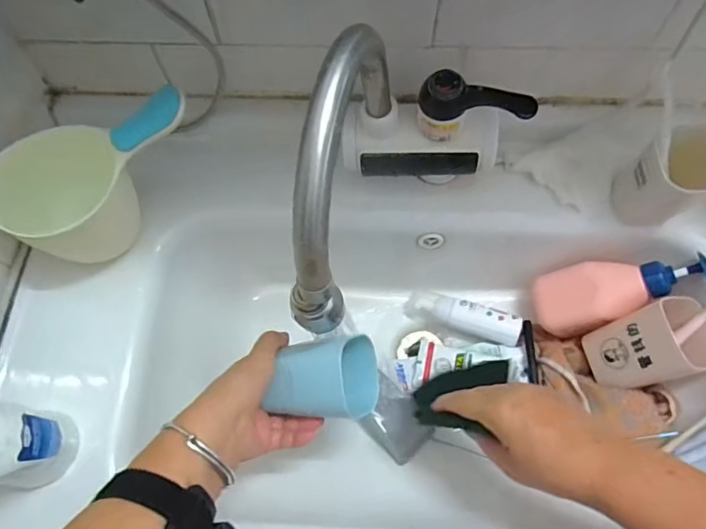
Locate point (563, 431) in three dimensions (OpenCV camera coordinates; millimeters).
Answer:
(147, 117, 353)

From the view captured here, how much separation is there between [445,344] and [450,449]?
12.7 cm

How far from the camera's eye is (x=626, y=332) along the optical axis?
49.9 cm

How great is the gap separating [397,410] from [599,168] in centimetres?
33.9

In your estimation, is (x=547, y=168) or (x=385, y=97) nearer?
(x=385, y=97)

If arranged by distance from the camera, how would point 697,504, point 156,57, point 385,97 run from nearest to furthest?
point 697,504, point 385,97, point 156,57

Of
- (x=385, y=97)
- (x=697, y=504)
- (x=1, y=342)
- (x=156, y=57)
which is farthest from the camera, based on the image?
(x=156, y=57)

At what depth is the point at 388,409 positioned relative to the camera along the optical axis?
557 mm

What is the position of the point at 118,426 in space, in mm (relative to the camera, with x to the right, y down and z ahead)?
(-209, 145, 449)

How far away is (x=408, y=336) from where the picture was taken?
24.19 inches

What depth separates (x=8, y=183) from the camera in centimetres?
41.4

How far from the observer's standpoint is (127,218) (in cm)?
48.4

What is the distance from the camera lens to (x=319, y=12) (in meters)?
0.484

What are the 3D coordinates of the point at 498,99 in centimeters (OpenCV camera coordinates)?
(11.7, -13.2, 40.4)

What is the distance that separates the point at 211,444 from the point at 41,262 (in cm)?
29.1

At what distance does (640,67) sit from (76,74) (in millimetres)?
557

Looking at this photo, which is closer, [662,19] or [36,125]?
[662,19]

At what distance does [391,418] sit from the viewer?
553 millimetres

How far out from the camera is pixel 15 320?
46.7 centimetres

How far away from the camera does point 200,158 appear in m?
0.543

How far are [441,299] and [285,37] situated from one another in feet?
1.079

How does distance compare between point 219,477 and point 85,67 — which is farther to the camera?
point 85,67

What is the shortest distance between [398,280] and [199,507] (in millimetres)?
362
